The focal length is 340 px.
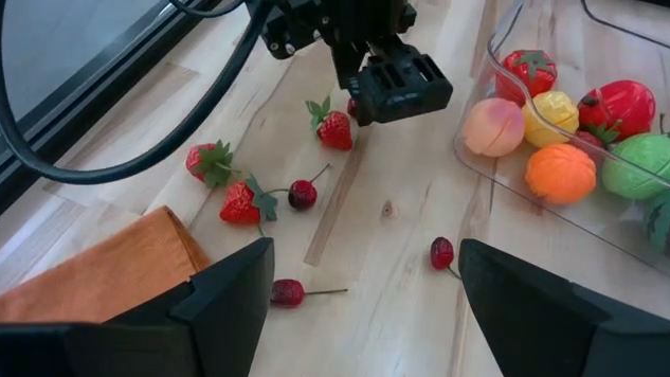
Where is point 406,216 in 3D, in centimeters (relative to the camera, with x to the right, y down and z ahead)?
(6.0, 2.3, 28.4)

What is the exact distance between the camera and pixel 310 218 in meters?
0.278

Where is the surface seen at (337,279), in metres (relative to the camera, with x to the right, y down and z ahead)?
(0.002, 0.067, 0.253)

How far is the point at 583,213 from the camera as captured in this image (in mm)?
295

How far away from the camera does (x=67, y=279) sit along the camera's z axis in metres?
0.229

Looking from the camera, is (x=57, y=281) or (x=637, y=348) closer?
(x=637, y=348)

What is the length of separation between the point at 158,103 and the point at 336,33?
205 millimetres

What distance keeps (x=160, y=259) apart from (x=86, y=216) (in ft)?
0.281

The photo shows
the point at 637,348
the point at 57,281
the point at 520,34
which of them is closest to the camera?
the point at 637,348

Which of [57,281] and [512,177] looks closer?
[57,281]

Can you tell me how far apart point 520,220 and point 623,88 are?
157 mm

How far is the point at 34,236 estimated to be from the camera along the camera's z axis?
0.256 meters

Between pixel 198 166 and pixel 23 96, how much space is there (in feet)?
5.948

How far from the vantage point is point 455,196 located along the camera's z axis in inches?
11.72

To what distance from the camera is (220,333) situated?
6.8 centimetres

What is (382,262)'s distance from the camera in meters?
0.261

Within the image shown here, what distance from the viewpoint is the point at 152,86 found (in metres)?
0.346

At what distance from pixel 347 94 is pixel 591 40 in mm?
342

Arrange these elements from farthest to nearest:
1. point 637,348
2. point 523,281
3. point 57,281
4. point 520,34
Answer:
point 520,34, point 57,281, point 523,281, point 637,348

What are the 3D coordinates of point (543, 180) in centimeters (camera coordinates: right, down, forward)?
(17.1, -0.6, 27.8)

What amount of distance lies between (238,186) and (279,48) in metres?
0.101

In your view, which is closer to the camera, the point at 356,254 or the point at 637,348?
the point at 637,348

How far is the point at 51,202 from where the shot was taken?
271 mm
